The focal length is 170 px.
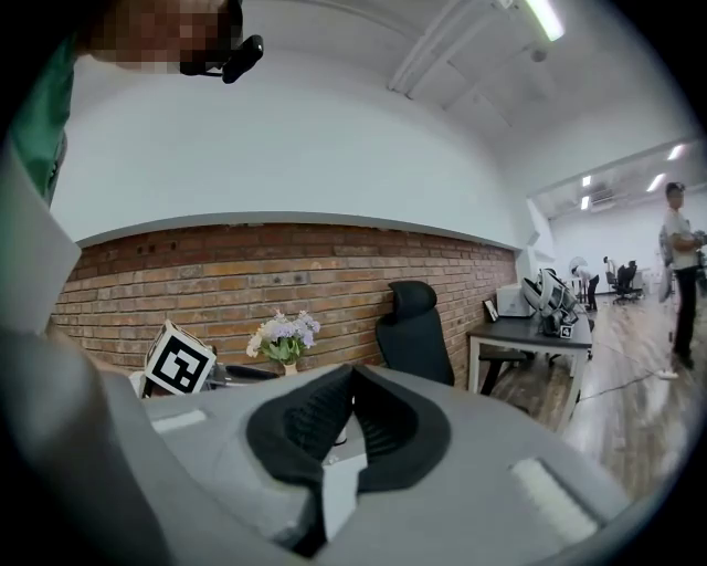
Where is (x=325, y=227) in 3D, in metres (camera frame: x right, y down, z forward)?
(-0.135, -0.250, 0.727)

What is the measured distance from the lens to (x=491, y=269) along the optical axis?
130.4cm

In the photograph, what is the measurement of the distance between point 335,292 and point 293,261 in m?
0.220

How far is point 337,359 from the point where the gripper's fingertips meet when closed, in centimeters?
65.2

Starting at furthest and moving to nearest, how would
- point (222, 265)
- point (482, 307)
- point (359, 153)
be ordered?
point (482, 307) → point (359, 153) → point (222, 265)

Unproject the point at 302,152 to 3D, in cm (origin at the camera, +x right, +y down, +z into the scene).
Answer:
(-22.2, -54.5, 57.6)

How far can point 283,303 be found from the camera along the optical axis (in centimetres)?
63.0

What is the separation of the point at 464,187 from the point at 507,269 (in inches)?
45.63

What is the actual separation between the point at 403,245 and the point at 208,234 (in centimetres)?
93.3

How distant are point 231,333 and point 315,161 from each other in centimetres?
76.1

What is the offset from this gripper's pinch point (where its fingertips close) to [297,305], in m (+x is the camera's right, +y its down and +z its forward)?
(-0.226, 0.041, 0.545)

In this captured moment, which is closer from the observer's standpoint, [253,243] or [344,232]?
[253,243]

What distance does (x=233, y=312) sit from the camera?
0.550 m

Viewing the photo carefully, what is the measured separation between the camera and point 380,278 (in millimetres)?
814

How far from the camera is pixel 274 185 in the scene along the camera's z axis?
1.717ft

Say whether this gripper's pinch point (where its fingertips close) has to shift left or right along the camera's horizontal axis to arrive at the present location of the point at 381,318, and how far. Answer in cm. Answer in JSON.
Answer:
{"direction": "right", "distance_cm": 10.9}

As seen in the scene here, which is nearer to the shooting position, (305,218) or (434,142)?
(305,218)

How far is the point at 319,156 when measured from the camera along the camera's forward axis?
0.604m

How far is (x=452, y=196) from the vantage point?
3.077 ft

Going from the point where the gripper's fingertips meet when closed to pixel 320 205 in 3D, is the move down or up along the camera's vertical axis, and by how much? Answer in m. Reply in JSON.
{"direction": "up", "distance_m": 0.343}

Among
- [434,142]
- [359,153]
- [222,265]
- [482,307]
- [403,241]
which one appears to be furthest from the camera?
[482,307]

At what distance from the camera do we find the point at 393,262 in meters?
0.855

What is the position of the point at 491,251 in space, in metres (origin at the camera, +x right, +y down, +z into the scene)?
(1.316, -0.300, 1.343)

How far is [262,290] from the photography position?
1.978ft

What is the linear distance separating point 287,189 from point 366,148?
47.7 cm

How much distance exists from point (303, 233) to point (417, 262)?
0.631m
